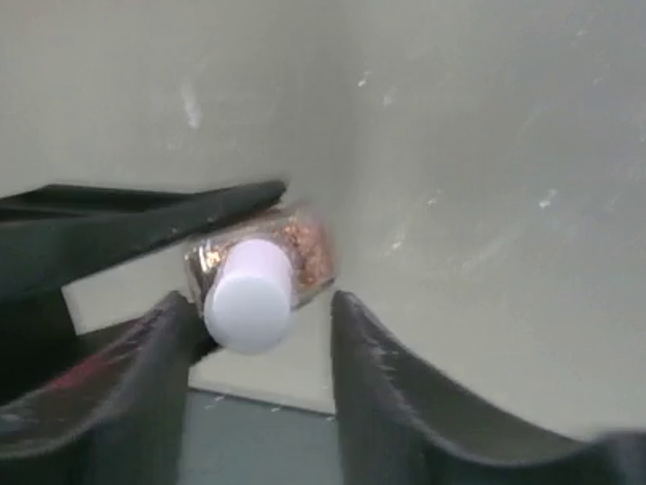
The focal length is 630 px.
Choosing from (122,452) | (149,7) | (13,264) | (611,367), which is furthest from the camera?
(149,7)

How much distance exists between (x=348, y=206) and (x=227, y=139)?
82mm

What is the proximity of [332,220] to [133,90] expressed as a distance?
0.15m

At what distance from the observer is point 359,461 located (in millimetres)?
101

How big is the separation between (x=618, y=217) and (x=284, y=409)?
0.21m

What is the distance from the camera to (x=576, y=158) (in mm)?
312

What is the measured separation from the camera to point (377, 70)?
33.0 centimetres

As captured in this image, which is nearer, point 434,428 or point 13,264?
point 434,428

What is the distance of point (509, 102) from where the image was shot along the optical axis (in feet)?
1.03

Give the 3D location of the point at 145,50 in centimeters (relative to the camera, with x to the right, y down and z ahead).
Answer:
(-10.7, -11.6, 36.5)

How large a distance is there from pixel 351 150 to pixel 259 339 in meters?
0.24

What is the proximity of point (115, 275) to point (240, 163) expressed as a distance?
0.386ft

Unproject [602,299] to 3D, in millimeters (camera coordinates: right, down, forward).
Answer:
(138, 28, 321)

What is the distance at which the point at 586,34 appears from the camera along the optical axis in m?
0.30

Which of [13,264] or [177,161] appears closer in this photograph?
[13,264]

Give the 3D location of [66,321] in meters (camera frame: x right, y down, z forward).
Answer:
(-0.078, 0.024, 0.186)

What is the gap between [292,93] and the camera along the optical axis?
0.34 meters

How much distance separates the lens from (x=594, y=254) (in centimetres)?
31.8

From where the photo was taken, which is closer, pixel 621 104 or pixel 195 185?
pixel 621 104

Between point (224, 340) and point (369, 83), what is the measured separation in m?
0.24

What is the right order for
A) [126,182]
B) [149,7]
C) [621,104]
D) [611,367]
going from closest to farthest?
[621,104] → [611,367] → [149,7] → [126,182]

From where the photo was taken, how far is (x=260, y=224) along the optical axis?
0.15 m

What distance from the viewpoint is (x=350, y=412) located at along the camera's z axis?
11.1 cm
